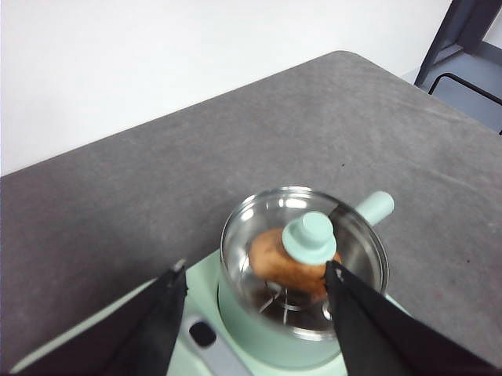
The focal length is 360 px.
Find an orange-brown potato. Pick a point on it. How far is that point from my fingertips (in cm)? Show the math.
Where the fingertips would meet: at (259, 273), depth ≈ 12.3 cm
Orange-brown potato: at (271, 262), depth ≈ 33.6 cm
Ahead = object depth - fingertip depth = 33.6 - 12.3 = 21.3 cm
Right of the fingertips ≈ 1.2 cm
Down from the fingertips ≈ 4.1 cm
Total distance = sqrt(ahead^2 + right^2 + down^2) = sqrt(21.3^2 + 1.2^2 + 4.1^2) = 21.7 cm
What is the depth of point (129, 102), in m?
0.59
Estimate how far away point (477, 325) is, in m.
0.46
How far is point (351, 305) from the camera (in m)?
0.10
